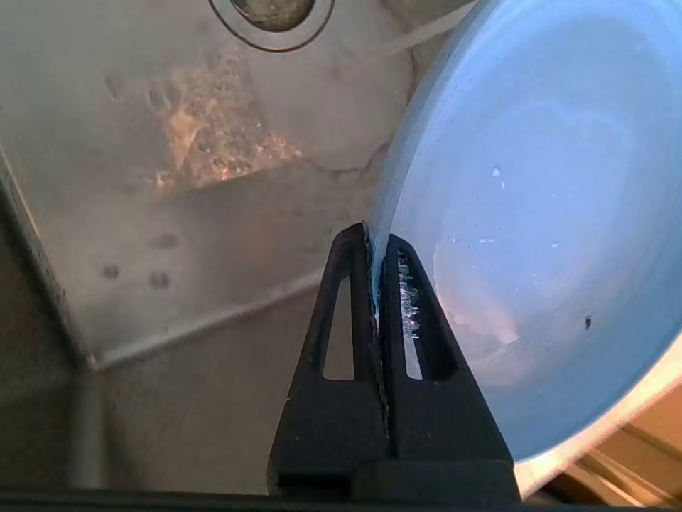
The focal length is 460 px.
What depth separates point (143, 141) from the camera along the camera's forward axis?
13.39 inches

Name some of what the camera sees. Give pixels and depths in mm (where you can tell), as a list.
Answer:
- steel sink (165, 198): 358 mm
- pale-blue plate (577, 212)

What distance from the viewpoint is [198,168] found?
0.367 meters

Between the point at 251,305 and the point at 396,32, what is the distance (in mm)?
287

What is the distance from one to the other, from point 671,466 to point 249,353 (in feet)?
4.161

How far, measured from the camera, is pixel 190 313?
15.38 inches

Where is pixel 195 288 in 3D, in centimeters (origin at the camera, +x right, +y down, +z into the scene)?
(-12.4, 2.8, 38.8)

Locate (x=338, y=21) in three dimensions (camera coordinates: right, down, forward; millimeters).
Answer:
(-2, -203, 402)

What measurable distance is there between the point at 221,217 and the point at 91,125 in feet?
0.386

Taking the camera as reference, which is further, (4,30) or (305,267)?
(305,267)

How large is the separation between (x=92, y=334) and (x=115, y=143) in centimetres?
14.7

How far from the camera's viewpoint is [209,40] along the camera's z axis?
13.72 inches

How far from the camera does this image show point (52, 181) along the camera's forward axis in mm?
313

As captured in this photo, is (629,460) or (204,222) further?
(629,460)

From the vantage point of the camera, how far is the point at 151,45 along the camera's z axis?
328 mm

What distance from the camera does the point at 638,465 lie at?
3.935 ft

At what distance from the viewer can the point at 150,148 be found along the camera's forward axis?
34.4 centimetres
